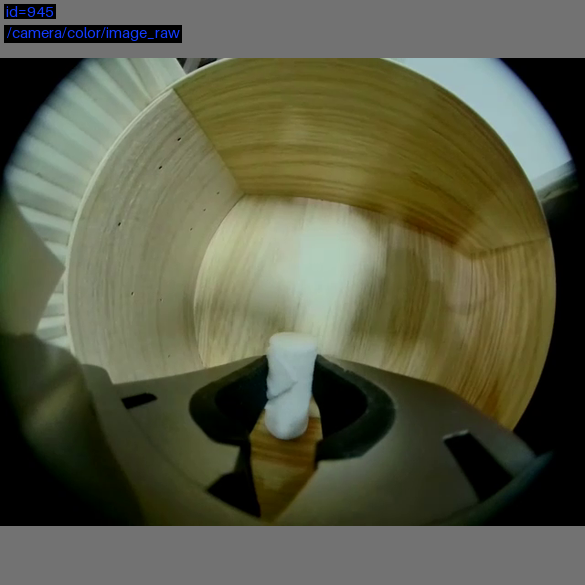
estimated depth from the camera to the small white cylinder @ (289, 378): 3.5 inches.
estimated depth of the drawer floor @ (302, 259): 4.2 inches.
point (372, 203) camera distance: 3.6 inches.
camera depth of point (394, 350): 3.7 inches.
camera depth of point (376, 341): 3.8 inches.
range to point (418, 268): 3.7 inches.
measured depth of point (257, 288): 4.3 inches.
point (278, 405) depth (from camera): 3.5 inches.
